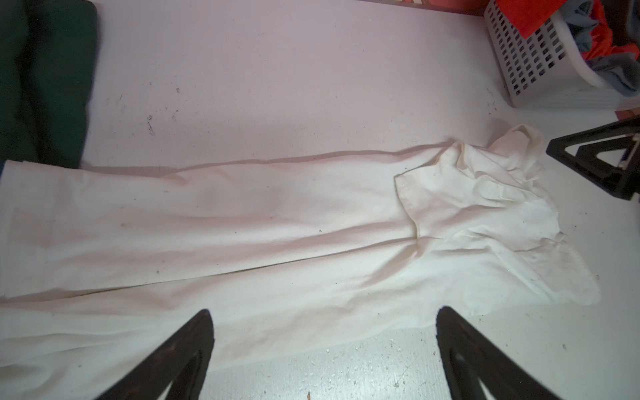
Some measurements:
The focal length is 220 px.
lens-to-pixel <287, 307> distance ... 233 mm.
spatial distance pixel <423, 21> to pixel <285, 144> ... 327 mm.
3D distance between pixel <287, 307> and pixel <180, 249> ... 122 mm.
real distance pixel <583, 341> to pixel <507, 106> ... 334 mm.
distance camera to pixel <285, 144> ... 275 mm.
sensor-to-pixel <180, 249> distance ... 225 mm.
depth to pixel <499, 307> ... 286 mm.
range to pixel <423, 21> ... 381 mm.
